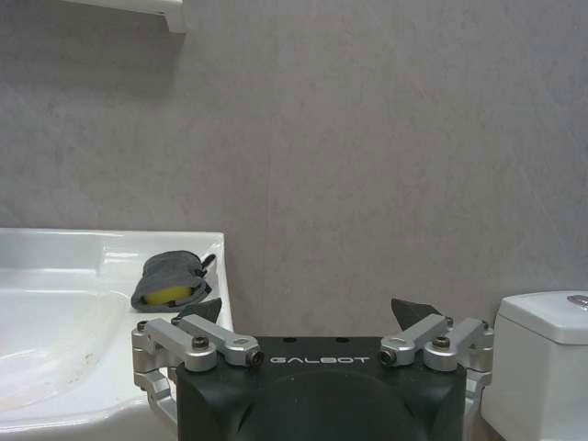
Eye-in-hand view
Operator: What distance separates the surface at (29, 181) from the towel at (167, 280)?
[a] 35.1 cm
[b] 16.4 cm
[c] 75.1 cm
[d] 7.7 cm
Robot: a
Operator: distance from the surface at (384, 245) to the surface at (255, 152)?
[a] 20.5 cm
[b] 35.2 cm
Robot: b
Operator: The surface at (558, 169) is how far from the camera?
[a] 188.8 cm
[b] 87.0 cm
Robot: b
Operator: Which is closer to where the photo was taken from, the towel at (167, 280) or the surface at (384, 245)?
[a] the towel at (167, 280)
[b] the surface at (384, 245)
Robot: a
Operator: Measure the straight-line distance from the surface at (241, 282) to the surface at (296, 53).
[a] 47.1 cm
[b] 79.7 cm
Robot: a
